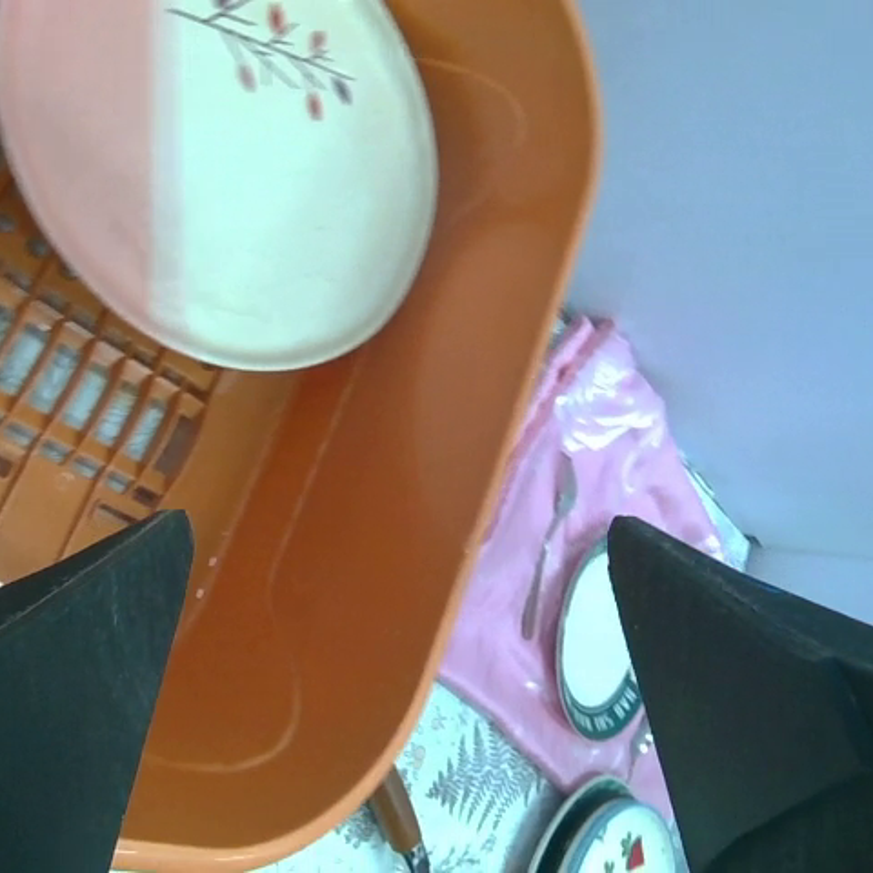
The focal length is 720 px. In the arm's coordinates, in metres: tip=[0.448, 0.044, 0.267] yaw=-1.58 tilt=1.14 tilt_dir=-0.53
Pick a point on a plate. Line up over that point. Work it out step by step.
Plate: at (226, 159)
Going straight down, the gripper lands at: (23, 493)
Offset right in the picture ≈ 0.056 m
Offset up in the picture ≈ 0.143 m
Picture right, in the arm's axes = (cos(yaw), sin(yaw)) = (cos(-1.58), sin(-1.58)) = (-0.009, -1.000)
Picture up, in the arm's axes = (-sin(yaw), cos(yaw)) = (1.000, -0.009)
Move = offset right * picture right + offset up * picture up = 0.056 * (-0.009, -1.000) + 0.143 * (1.000, -0.009) = (0.142, -0.057) m
Target = tip + move = (0.448, 0.044) + (0.142, -0.057) = (0.590, -0.013) m
Length of the move = sqrt(0.142^2 + (-0.057)^2) = 0.153 m
Lined up already (within 0.02 m)? 0.153 >= 0.02, so no
